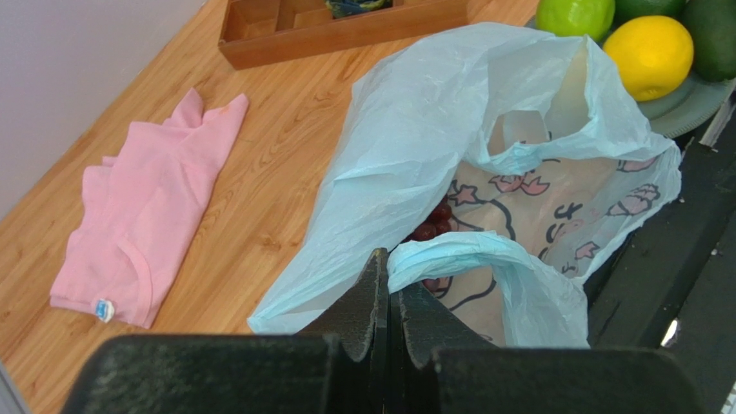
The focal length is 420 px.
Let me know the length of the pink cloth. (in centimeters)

30.2 cm

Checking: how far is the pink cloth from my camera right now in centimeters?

55.0 cm

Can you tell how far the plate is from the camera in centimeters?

41.5 cm

